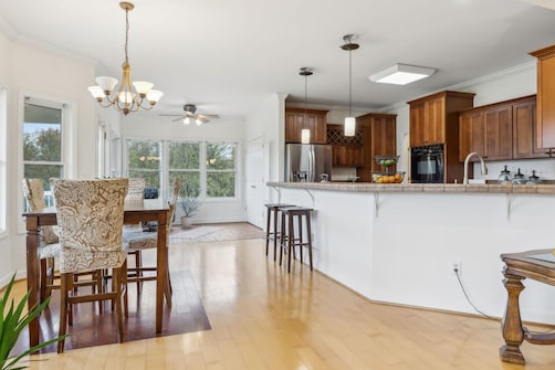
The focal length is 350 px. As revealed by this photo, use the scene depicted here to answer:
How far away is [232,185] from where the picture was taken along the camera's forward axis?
893 centimetres

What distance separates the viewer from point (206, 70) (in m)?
5.05

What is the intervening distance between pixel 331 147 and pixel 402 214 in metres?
3.81

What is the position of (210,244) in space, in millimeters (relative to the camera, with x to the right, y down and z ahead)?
(-1129, 1011, 5915)

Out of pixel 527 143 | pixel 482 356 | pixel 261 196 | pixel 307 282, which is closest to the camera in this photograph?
pixel 482 356

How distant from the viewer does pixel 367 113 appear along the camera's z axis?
24.9ft

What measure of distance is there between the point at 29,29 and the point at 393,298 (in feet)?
14.9

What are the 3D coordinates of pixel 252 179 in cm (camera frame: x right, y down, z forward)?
(-58, -13, 821)

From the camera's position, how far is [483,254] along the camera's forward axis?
2.79 metres

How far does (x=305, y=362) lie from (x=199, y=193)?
270 inches

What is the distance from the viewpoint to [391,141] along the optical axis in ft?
23.3

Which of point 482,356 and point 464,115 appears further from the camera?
point 464,115

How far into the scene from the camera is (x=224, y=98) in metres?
6.82

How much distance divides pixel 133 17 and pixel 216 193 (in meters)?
5.69

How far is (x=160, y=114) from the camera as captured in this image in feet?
26.8

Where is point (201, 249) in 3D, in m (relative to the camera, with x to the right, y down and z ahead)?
(-1.20, 1.02, 5.55)

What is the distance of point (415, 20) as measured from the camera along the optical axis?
11.3ft

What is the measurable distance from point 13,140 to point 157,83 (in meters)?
2.45

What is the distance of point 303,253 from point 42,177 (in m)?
3.35

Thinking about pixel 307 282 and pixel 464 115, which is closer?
pixel 307 282

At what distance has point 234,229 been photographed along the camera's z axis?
7.63m

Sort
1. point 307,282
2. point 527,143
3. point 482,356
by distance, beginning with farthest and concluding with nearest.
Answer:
1. point 527,143
2. point 307,282
3. point 482,356

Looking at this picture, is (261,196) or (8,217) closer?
(8,217)
